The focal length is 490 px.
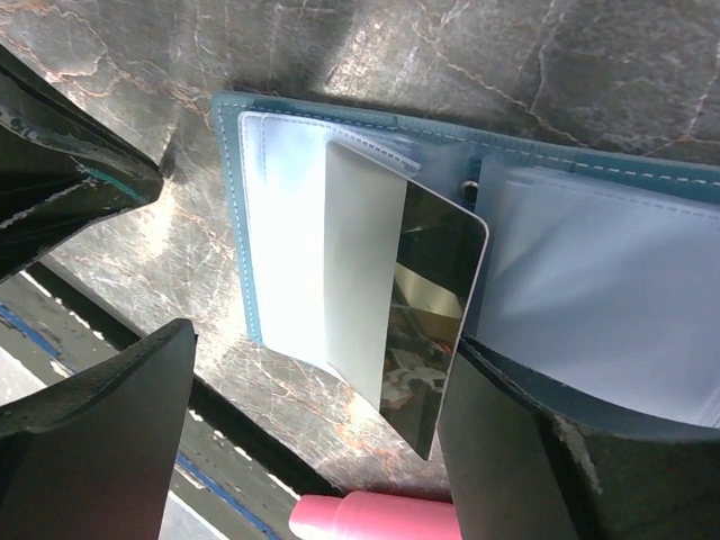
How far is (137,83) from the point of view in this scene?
0.526 feet

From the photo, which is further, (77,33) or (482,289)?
(77,33)

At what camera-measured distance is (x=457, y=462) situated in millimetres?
120

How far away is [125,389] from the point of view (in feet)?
0.295

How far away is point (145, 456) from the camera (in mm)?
101

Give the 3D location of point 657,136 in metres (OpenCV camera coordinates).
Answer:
(0.062, -0.028, 0.108)

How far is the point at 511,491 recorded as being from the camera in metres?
0.088

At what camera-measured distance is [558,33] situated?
0.105 meters

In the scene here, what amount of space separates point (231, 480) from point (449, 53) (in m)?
0.267

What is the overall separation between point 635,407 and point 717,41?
82 millimetres

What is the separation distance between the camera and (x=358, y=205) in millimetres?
126

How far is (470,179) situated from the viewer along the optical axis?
0.396ft

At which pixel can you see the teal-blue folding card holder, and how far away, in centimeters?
[626,270], 11.3 centimeters

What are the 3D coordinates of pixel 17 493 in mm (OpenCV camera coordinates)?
(-43, 28, 57)

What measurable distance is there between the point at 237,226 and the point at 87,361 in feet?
0.651

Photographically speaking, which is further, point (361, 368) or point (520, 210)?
point (361, 368)

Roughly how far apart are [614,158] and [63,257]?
25.2cm

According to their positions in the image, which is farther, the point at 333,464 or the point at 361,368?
the point at 333,464

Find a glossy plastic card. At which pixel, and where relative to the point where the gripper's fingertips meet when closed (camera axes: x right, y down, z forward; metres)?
(430, 314), offset (0.033, -0.007, -0.029)
